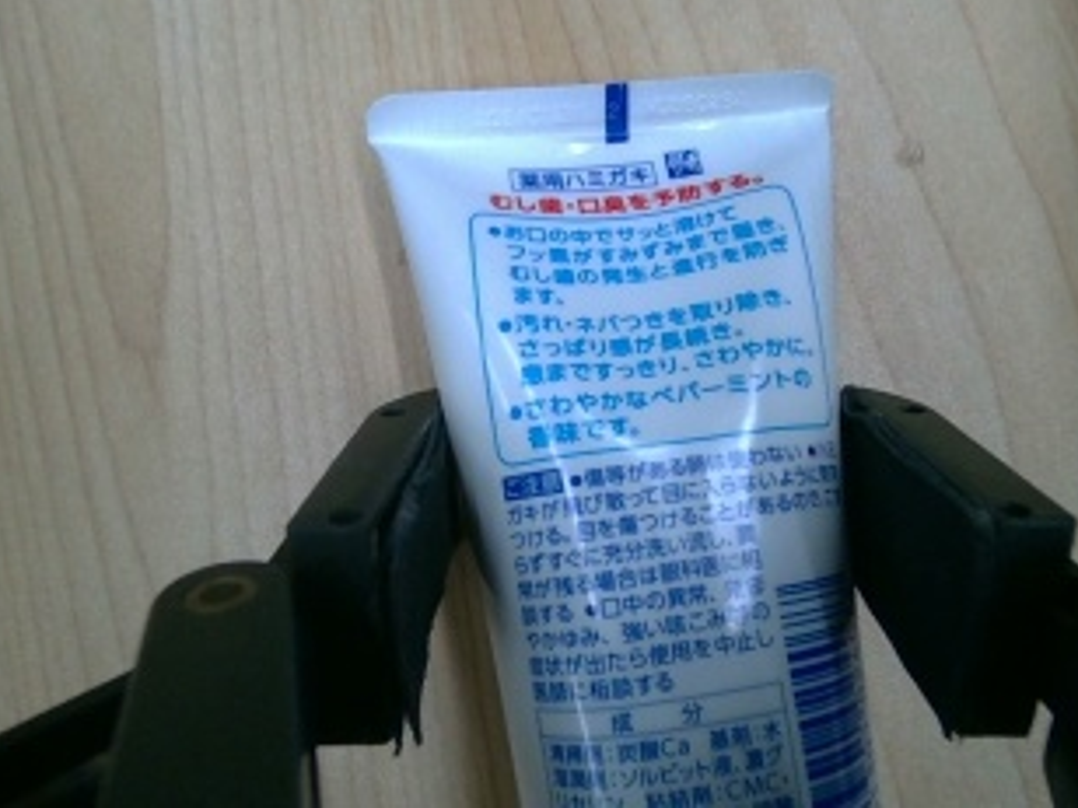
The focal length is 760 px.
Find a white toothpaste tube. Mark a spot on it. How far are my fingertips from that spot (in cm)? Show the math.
Where the fingertips would meet: pixel (642, 446), depth ≈ 11.2 cm
White toothpaste tube: pixel (614, 204), depth ≈ 8.1 cm
Ahead = object depth - fingertip depth = 8.1 - 11.2 = -3.1 cm
Right of the fingertips ≈ -0.6 cm
Down from the fingertips ≈ -2.8 cm
Distance = √(ahead² + right² + down²) = √((-3.1)² + (-0.6)² + (-2.8)²) = 4.2 cm
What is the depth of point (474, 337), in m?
0.081
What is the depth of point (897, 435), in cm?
8.0
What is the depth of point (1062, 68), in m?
0.114
